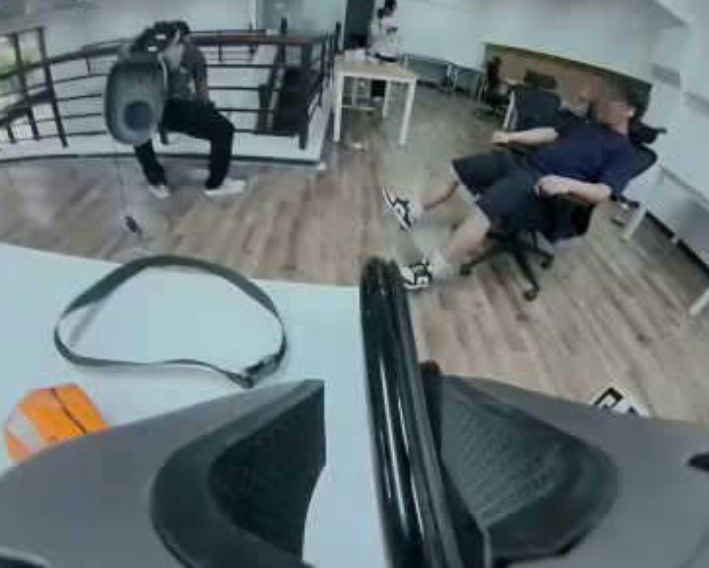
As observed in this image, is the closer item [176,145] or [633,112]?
[633,112]

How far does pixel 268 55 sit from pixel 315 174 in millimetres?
1242

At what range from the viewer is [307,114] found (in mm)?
2172

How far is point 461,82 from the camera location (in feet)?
16.753

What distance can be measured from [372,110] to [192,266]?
4.156m

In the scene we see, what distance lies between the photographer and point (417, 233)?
1.802 m

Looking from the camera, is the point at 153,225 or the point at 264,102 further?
the point at 264,102

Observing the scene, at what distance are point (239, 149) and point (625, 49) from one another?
15.088 feet

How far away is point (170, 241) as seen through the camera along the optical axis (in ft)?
5.199

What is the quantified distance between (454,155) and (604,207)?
174.8cm

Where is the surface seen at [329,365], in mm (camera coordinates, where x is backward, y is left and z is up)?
(-349, 30, -97)

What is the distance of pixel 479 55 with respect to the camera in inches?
183.89

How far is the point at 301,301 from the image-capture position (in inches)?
16.08

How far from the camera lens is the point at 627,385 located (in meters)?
1.099

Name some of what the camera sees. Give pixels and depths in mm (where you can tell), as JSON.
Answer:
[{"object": "black strap", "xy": [168, 315], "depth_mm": 363}, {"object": "white table", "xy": [12, 315]}]

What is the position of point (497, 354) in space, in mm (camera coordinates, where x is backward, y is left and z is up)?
(-1256, -641, -336)

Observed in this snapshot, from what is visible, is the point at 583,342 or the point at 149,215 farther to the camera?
the point at 149,215

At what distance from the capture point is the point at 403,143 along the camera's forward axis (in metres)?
2.855
